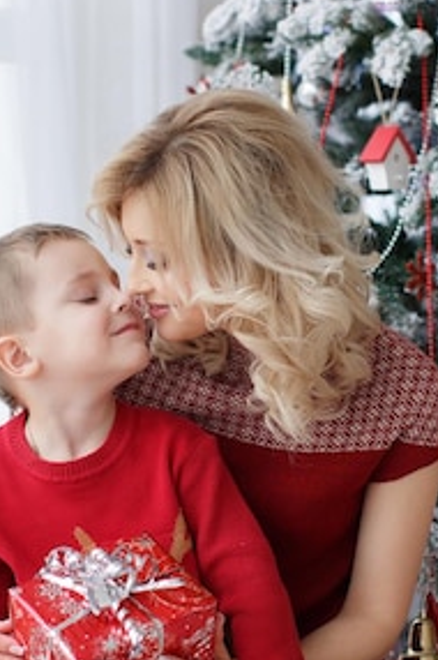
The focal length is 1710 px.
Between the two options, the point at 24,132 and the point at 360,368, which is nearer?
the point at 360,368

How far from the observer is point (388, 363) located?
2.21 meters

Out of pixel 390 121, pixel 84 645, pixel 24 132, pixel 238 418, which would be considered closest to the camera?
pixel 84 645

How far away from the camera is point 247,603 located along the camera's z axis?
6.41 ft

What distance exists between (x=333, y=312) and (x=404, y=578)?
14.3 inches

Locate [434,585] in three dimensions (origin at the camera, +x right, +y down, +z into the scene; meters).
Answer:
(0.34, 0.40, 2.71)

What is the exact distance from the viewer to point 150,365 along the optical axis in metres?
2.23

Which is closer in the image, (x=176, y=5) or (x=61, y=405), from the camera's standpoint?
(x=61, y=405)

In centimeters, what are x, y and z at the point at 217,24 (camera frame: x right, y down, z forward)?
(0, -53, 297)

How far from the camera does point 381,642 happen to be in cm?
215

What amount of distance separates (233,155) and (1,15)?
4.47ft

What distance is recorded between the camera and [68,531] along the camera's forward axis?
77.6 inches

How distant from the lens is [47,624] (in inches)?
73.8

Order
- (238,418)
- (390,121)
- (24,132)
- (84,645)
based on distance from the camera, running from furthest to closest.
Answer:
(24,132) > (390,121) > (238,418) > (84,645)

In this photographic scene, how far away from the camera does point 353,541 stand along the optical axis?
7.42 ft

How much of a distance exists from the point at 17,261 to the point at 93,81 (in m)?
1.46

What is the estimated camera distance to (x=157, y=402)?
2216 millimetres

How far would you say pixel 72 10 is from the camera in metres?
3.35

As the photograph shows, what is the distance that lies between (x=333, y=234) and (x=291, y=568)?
1.46 ft

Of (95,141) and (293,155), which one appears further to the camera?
(95,141)

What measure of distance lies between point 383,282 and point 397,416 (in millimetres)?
600

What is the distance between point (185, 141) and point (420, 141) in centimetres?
83

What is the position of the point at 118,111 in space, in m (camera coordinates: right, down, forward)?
(-0.20, -0.44, 3.44)
